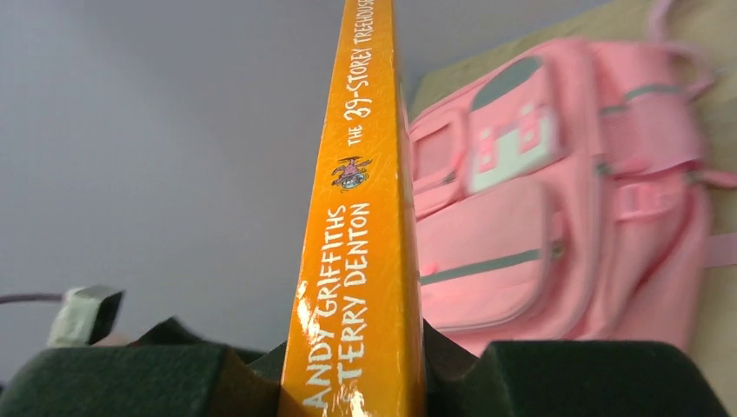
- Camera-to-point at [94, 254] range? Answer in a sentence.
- That's 0.606 meters.
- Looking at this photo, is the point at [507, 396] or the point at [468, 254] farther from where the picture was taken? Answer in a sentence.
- The more distant is the point at [468, 254].
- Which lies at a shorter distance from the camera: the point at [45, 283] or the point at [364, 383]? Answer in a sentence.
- The closer one is the point at [364, 383].
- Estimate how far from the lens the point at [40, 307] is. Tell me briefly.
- 0.568 meters or so.
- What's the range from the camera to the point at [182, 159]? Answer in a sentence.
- It's roughly 0.658 meters from the lens.
